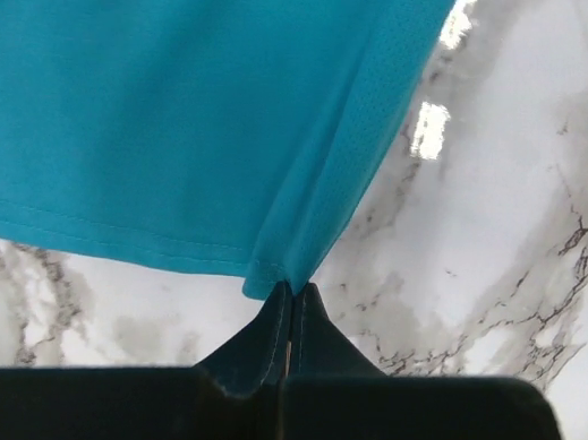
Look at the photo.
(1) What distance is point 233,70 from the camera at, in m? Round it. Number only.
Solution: 0.14
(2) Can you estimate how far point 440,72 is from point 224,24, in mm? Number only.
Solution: 66
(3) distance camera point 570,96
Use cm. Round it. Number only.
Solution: 14
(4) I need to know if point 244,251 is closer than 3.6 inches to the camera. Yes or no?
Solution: no
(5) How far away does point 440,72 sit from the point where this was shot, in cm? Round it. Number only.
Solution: 14
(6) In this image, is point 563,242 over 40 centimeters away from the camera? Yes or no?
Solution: no
